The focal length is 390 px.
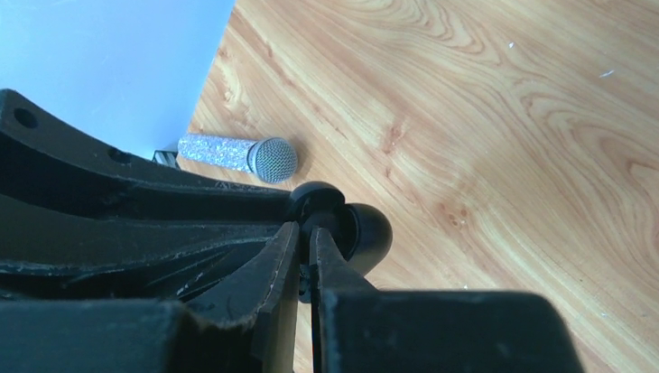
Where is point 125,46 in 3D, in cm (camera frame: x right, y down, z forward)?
(-29.2, -19.9, 54.1)

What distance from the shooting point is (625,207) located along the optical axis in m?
0.237

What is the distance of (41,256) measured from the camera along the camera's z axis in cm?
10.5

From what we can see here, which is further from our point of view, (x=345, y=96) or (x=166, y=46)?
(x=166, y=46)

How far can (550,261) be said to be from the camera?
0.265 m

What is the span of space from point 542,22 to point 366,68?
0.495 feet

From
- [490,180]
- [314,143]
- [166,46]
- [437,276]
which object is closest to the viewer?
[490,180]

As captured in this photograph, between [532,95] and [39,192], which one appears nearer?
[39,192]

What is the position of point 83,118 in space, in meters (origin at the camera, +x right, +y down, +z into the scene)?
(-0.377, -0.104, 0.580)

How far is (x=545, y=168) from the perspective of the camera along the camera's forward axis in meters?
0.266

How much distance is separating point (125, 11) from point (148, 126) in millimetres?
198

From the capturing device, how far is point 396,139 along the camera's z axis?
0.347m

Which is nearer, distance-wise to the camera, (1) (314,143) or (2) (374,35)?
(2) (374,35)

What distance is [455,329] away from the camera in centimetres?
3.3

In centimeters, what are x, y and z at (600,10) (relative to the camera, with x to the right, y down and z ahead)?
(17.0, -11.0, 24.3)

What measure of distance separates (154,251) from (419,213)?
9.56 inches

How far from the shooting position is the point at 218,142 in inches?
18.90

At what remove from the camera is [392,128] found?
0.350m

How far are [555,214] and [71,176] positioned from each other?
275mm

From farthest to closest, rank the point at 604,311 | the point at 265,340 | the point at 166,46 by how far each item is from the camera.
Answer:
the point at 166,46 → the point at 604,311 → the point at 265,340

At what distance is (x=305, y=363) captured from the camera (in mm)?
54

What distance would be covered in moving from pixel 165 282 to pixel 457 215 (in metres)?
0.232

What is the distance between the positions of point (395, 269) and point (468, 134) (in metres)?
0.134
